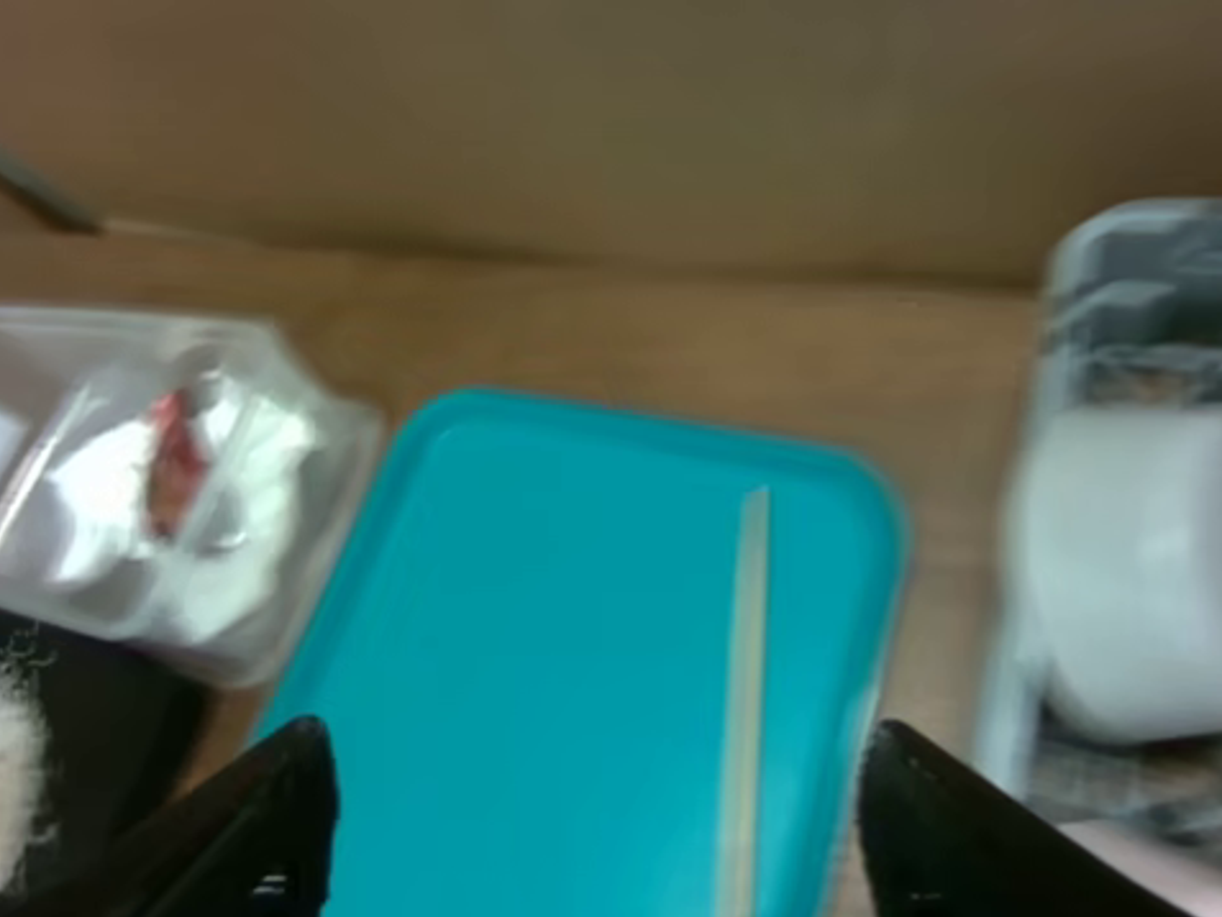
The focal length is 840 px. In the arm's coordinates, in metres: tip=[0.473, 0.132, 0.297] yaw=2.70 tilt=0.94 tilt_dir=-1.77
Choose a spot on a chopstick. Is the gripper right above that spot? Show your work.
Chopstick: at (746, 644)
Where the gripper would land: (822, 851)
Offset right in the image ≈ -0.027 m
Offset up in the image ≈ 0.091 m
Image right, in the arm's axes = (cos(yaw), sin(yaw)) = (cos(2.70), sin(2.70)) = (-0.904, 0.427)
Image up, in the arm's axes = (-sin(yaw), cos(yaw)) = (-0.427, -0.904)
Move = offset right × image right + offset up × image up = -0.027 × (-0.904, 0.427) + 0.091 × (-0.427, -0.904) = (-0.014, -0.094) m
New position = tip + move = (0.473, 0.132) + (-0.014, -0.094) = (0.459, 0.038) m
Length of the move = √((-0.014)² + (-0.094)²) = 0.095 m
Lined up (within 0.02 m)? 0.095 ≥ 0.02, so no
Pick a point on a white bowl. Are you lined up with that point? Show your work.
White bowl: at (1179, 536)
Where the gripper would land: (822, 851)
Offset right in the image ≈ 0.119 m
Offset up in the image ≈ 0.077 m
Image right, in the arm's axes = (cos(yaw), sin(yaw)) = (cos(2.70), sin(2.70)) = (-0.904, 0.427)
Image up, in the arm's axes = (-sin(yaw), cos(yaw)) = (-0.427, -0.904)
Move = offset right × image right + offset up × image up = 0.119 × (-0.904, 0.427) + 0.077 × (-0.427, -0.904) = (-0.140, -0.019) m
New position = tip + move = (0.473, 0.132) + (-0.140, -0.019) = (0.333, 0.113) m
Length of the move = √((-0.140)² + (-0.019)²) = 0.141 m
Lined up (within 0.02 m)? 0.141 ≥ 0.02, so no
